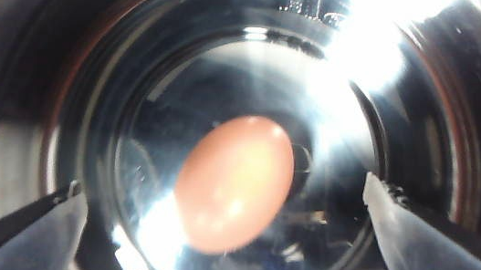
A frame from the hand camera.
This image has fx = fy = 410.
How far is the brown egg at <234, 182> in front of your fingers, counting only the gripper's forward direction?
1.9 centimetres
